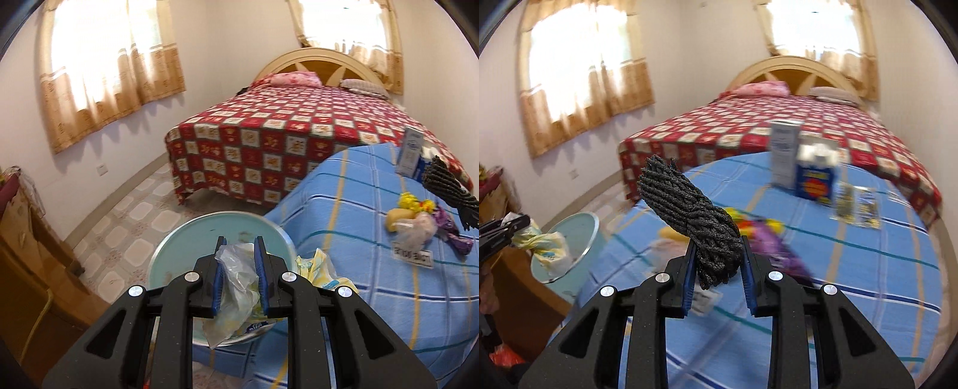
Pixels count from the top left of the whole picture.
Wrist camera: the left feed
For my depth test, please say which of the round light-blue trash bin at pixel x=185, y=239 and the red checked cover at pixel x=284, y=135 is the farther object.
the red checked cover
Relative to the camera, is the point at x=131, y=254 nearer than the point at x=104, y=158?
yes
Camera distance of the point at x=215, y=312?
2.5 in
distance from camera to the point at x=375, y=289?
6.1 in
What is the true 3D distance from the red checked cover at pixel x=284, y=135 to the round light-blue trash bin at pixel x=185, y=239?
21.8 in
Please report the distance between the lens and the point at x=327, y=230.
9.6 in
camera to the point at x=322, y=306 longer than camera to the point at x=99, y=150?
no
